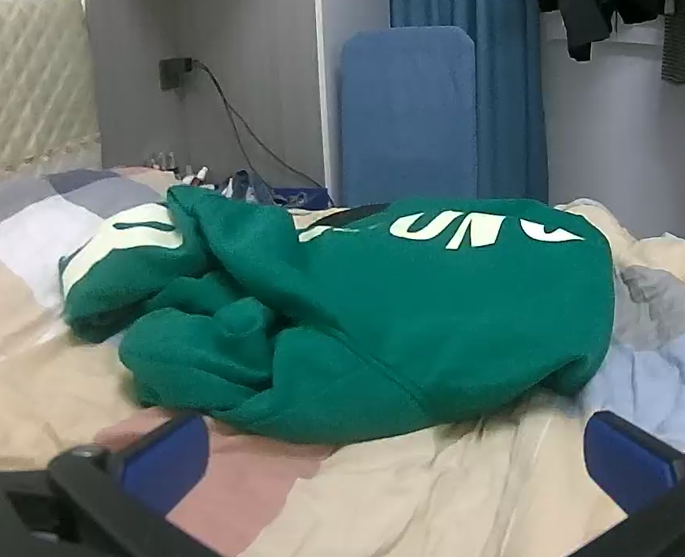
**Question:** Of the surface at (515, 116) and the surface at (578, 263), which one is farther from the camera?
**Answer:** the surface at (515, 116)

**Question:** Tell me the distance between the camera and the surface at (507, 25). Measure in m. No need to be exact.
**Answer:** 2.1 metres

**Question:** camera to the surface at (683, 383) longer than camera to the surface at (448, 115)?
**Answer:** no

